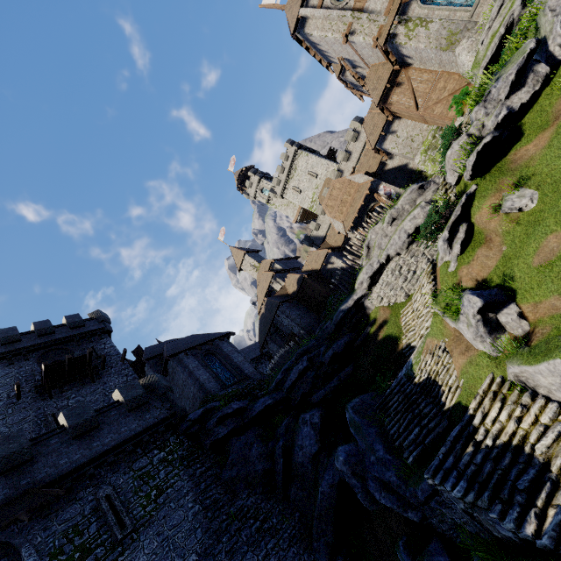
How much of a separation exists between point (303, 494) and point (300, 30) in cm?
3588

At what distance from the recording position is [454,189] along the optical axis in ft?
46.7

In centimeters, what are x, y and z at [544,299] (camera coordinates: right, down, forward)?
(809, 58, 859)

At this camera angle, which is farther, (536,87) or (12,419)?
(12,419)

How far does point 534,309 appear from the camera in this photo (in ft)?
29.1

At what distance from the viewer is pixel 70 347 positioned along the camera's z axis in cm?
2742

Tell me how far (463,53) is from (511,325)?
18.8 meters

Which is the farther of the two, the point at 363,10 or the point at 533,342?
the point at 363,10

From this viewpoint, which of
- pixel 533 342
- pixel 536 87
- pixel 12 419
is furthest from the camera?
pixel 12 419

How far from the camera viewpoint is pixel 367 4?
21.3 meters

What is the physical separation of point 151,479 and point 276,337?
18.2 metres

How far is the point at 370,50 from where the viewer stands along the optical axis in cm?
2317

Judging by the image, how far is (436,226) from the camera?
14180 millimetres

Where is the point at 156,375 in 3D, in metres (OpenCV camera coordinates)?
(-9.02, 6.91, 20.39)

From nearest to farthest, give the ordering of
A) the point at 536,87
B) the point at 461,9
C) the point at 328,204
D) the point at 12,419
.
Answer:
1. the point at 536,87
2. the point at 461,9
3. the point at 12,419
4. the point at 328,204

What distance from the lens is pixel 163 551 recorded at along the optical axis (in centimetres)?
1324

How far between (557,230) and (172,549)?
20549 millimetres

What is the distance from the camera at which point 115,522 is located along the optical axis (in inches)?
529

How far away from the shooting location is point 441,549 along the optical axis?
10180 millimetres

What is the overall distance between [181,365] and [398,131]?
1135 inches

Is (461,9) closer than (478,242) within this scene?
No

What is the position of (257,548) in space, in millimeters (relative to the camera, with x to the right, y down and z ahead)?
(-1168, 13463, 14102)

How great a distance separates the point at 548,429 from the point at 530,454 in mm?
778
